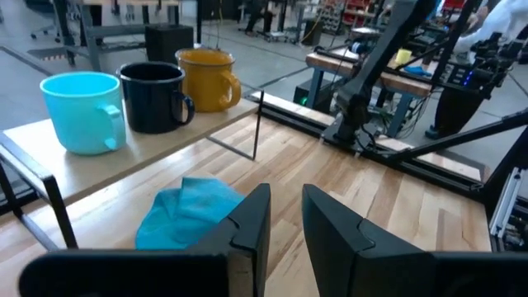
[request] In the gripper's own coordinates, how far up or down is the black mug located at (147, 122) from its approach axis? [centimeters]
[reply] Down by 4.4 centimeters.
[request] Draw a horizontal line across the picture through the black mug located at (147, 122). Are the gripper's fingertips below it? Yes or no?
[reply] Yes.
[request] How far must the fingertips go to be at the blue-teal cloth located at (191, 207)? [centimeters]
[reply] 36.6 centimeters.
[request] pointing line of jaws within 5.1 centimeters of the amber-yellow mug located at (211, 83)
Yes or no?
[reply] No.
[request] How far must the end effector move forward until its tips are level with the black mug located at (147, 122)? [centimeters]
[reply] 30.4 centimeters.
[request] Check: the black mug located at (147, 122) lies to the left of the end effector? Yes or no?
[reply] Yes.
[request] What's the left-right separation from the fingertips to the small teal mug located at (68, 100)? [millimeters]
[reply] Left by 237 millimeters.
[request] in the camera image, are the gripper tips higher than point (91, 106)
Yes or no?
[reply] No.
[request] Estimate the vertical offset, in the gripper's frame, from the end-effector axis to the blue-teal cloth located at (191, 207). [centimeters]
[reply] Down by 18.4 centimeters.
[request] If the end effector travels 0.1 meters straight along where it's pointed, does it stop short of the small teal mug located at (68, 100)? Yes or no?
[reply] Yes.
